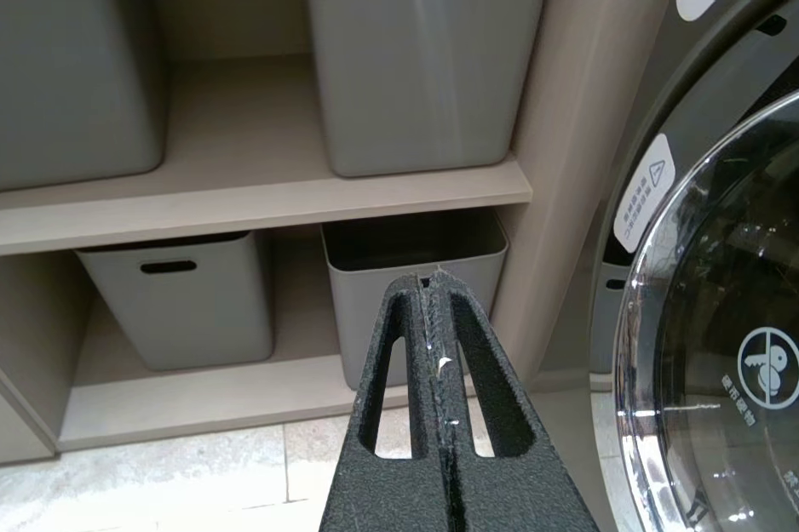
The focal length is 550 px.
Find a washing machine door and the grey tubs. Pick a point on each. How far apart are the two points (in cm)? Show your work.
Washing machine door: at (778, 340), depth ≈ 34.8 cm
Grey tubs: at (182, 294), depth ≈ 83.4 cm
Offset across the image ≈ 56.0 cm
Depth offset = 83.4 − 34.8 = 48.6 cm
Total distance = √(offset across the image² + depth offset²) = √(56.0² + 48.6²) = 74.1 cm
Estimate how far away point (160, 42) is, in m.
0.811
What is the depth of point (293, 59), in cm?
91.2
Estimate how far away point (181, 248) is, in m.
0.766
